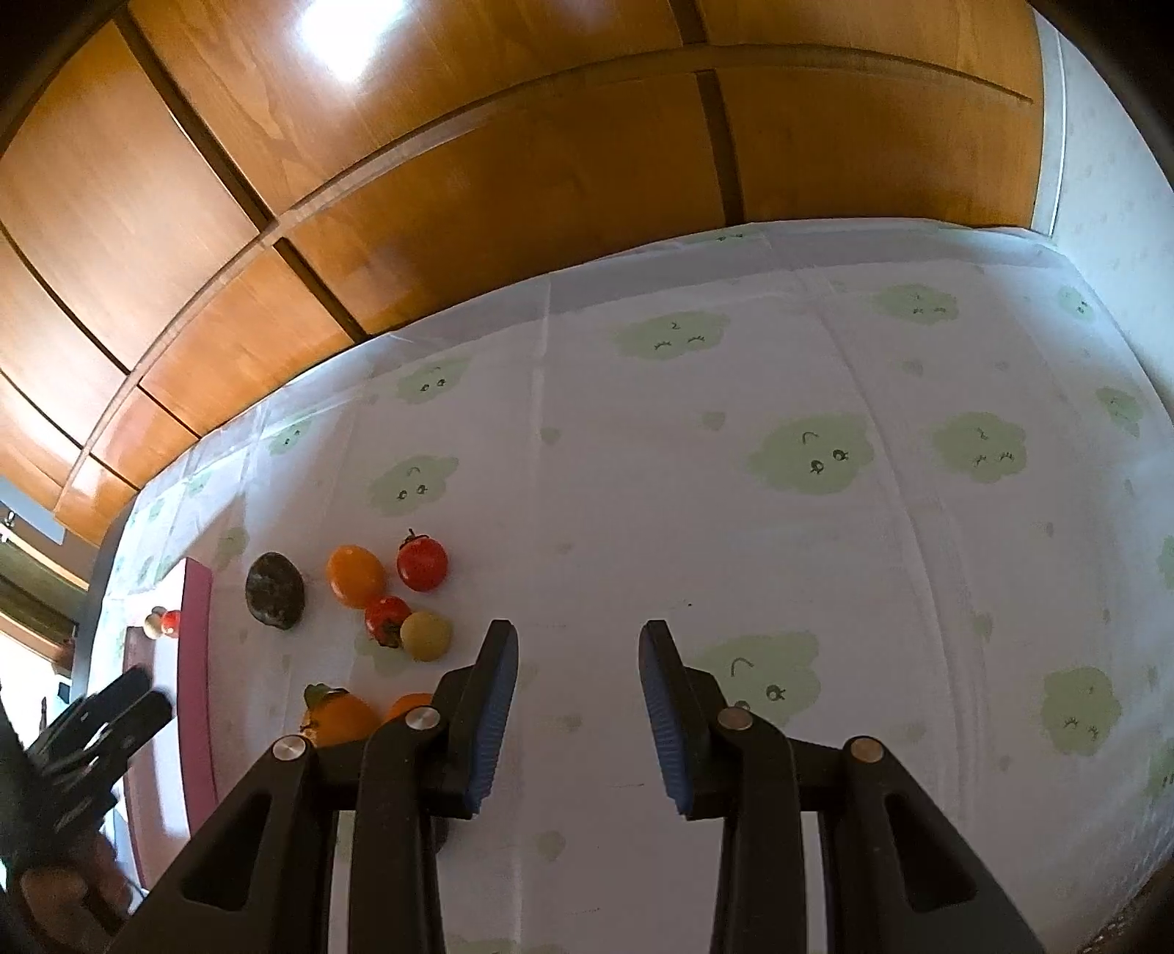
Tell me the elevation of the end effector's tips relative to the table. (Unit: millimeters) I'd estimate 67mm.
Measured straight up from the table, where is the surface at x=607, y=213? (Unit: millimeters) It's 33mm up.
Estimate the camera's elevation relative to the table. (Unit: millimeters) It's 192mm up.
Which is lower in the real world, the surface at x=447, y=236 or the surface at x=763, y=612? The surface at x=763, y=612 is lower.
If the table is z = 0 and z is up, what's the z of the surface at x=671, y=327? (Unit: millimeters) It's 0mm up.
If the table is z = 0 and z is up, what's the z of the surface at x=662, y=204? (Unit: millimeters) It's 31mm up.
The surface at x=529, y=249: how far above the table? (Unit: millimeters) It's 19mm up.
